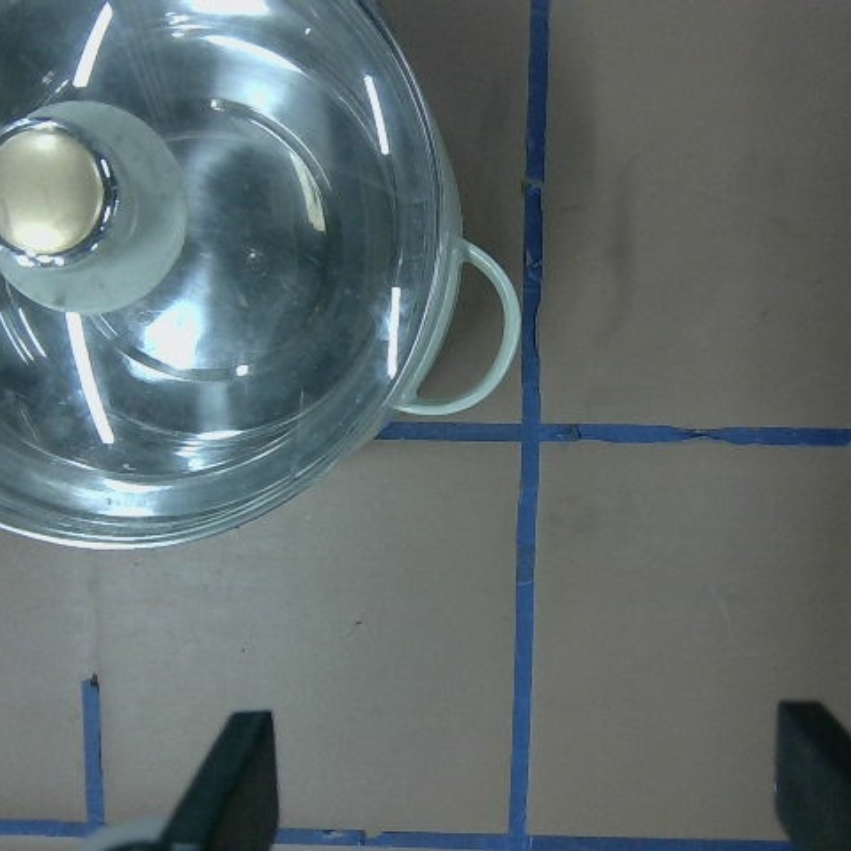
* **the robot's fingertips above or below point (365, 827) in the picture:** above
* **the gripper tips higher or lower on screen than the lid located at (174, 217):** lower
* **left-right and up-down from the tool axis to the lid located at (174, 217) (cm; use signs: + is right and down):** [-10.7, -11.4]
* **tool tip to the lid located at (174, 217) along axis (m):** 0.128
